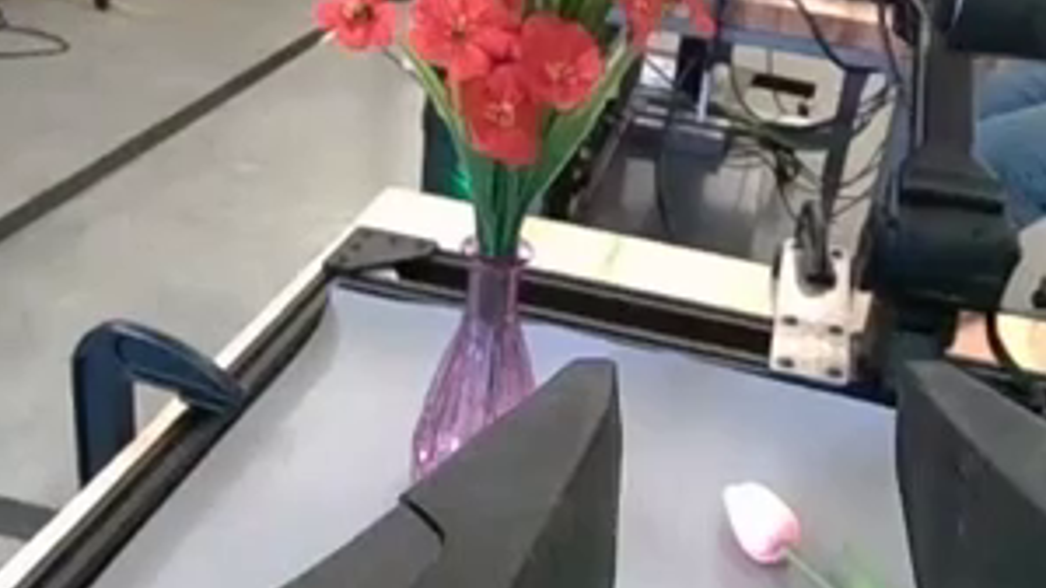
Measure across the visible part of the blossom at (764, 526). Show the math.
Physical span ≈ 4.6 cm
Endpoints: (743, 483), (782, 561)
Apparent span = sqrt((782 - 743)^2 + (561 - 483)^2) = 87 px
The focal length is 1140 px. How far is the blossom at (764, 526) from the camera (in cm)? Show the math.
Depth = focal length * physical span / apparent span = 1140 * 4.6 / 87 = 60.3 cm
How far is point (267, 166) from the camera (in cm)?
286.8
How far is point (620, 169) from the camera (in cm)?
272.1
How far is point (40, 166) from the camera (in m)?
2.693
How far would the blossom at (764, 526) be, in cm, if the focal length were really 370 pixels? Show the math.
Depth = focal length * physical span / apparent span = 370 * 4.6 / 87 = 19.6 cm
